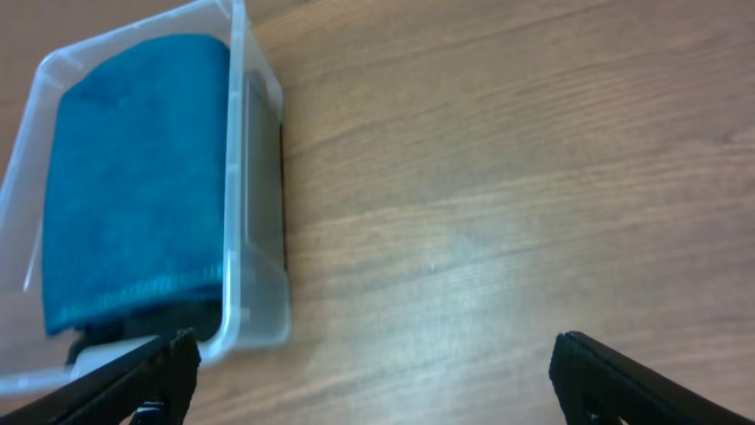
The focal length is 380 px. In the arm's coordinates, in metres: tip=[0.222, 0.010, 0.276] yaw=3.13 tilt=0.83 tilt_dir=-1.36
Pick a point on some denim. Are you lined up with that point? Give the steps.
Denim: pixel (132, 226)
Where the gripper would land, going straight down: (446, 358)
Error right in the image ≈ -0.275 m
Error up in the image ≈ 0.113 m
Image right, in the arm's axes = (cos(yaw), sin(yaw)) = (cos(3.13), sin(3.13)) = (-1.000, 0.012)
Image up, in the arm's axes = (-sin(yaw), cos(yaw)) = (-0.012, -1.000)
Move = error right × image right + error up × image up = -0.275 × (-1.000, 0.012) + 0.113 × (-0.012, -1.000) = (0.274, -0.116) m
Goal = tip + move = (0.222, 0.010) + (0.274, -0.116) = (0.496, -0.106) m
Distance to move = √(0.274² + (-0.116)²) = 0.298 m
Lined up (within 0.02 m)? 0.298 ≥ 0.02, so no
